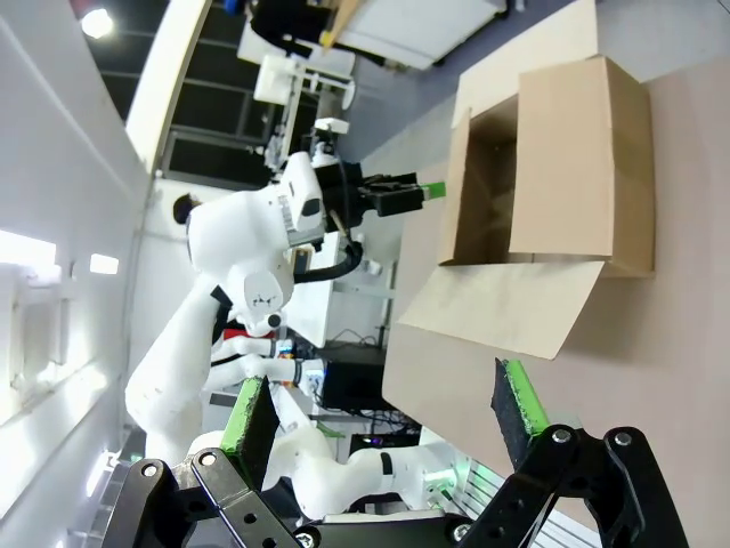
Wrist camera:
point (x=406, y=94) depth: 3.29 m.
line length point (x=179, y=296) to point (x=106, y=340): 1.23 m.
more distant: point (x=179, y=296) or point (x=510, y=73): Point (x=179, y=296).
